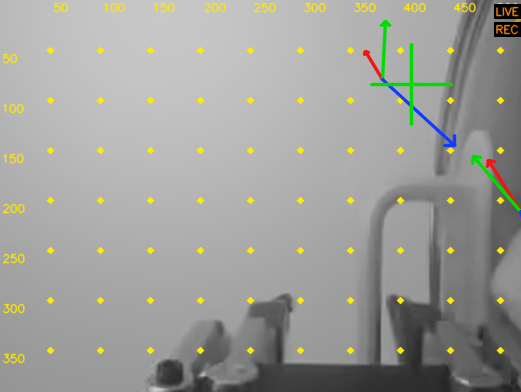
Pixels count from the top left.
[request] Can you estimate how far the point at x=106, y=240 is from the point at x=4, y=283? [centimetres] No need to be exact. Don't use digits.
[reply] ten centimetres
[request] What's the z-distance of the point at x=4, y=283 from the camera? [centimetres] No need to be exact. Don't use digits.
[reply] fifty-four centimetres
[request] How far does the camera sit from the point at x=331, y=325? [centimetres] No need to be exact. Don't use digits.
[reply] fifty-two centimetres
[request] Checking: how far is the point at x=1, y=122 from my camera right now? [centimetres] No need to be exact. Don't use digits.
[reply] fifty-three centimetres
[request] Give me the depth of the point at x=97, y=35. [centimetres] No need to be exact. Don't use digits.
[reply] fifty-one centimetres
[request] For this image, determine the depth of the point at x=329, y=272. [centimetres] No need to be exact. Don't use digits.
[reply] fifty-one centimetres
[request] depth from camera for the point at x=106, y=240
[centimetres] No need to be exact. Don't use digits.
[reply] fifty-three centimetres
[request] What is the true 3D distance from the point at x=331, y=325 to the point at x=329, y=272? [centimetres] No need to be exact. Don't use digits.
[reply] five centimetres
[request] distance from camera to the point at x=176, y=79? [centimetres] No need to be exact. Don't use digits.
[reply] fifty-one centimetres
